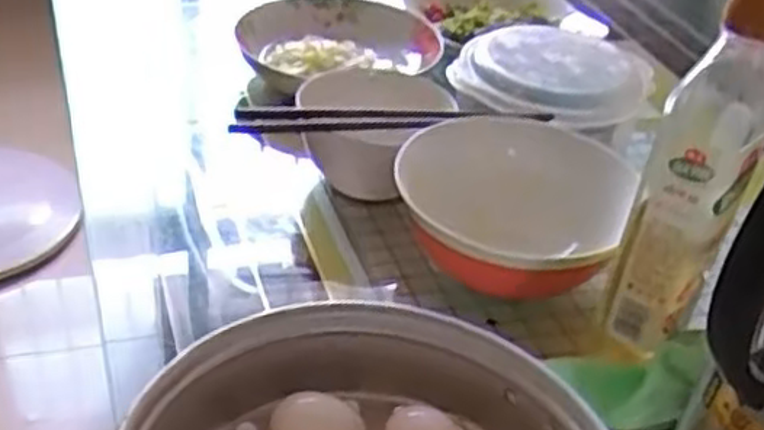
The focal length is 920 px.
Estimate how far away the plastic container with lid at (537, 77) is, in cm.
76.5
